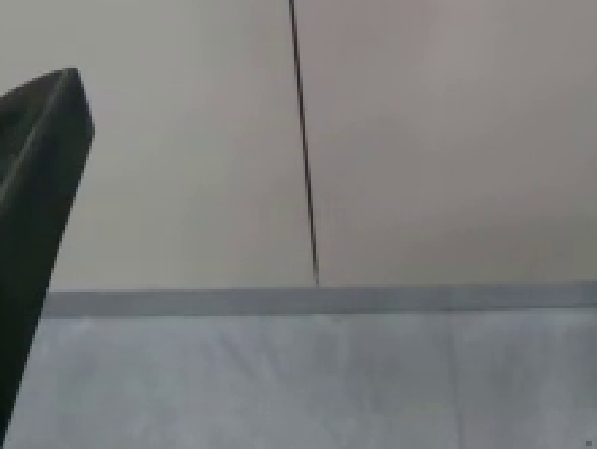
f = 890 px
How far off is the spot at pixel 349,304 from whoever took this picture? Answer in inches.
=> The camera is 37.0 inches from the spot at pixel 349,304.
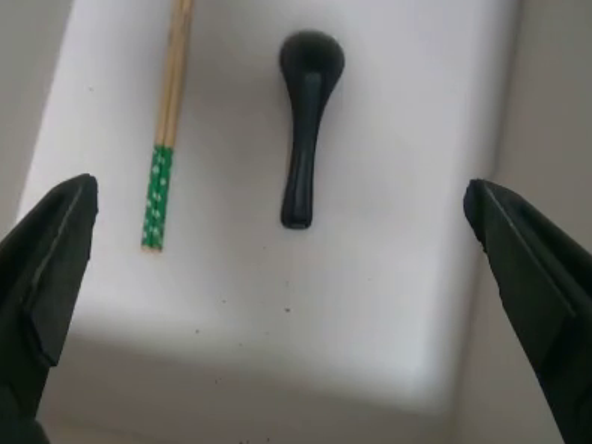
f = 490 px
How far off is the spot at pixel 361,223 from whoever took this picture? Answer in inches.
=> The camera is 14.7 inches from the spot at pixel 361,223.
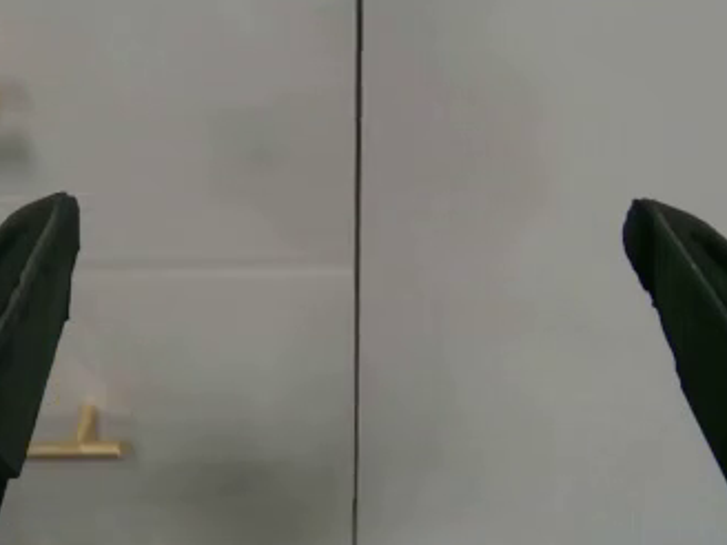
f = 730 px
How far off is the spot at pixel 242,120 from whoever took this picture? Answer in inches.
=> The camera is 11.4 inches from the spot at pixel 242,120.
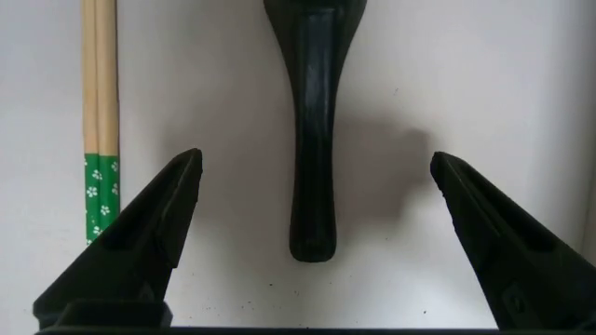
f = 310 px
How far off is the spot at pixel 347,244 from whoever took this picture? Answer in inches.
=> The camera is 6.6 inches from the spot at pixel 347,244.
